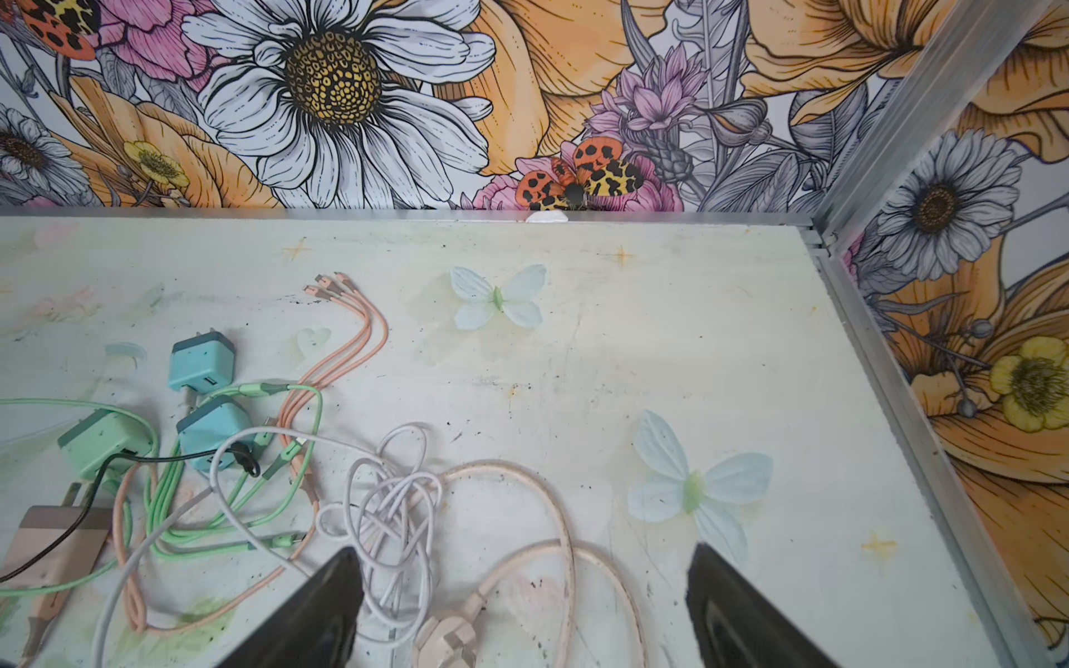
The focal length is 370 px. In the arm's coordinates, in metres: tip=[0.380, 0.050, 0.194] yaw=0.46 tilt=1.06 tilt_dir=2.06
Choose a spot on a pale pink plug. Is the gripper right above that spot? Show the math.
Pale pink plug: at (446, 639)
Spot straight below the gripper: (535, 601)
Error right in the picture ≈ -0.051 m
Error up in the picture ≈ -0.018 m
Picture right, in the arm's axes = (cos(yaw), sin(yaw)) = (cos(0.46), sin(0.46)) = (0.896, 0.444)
Picture up, in the arm's axes = (-sin(yaw), cos(yaw)) = (-0.444, 0.896)
Move = error right · picture right + error up · picture up = -0.051 · (0.896, 0.444) + (-0.018) · (-0.444, 0.896) = (-0.038, -0.039) m
Target = tip + move = (0.380, 0.050) + (-0.038, -0.039) = (0.342, 0.011) m
Distance to move = √((-0.038)² + (-0.039)²) = 0.054 m
Lined up (within 0.02 m)? 0.054 ≥ 0.02, so no
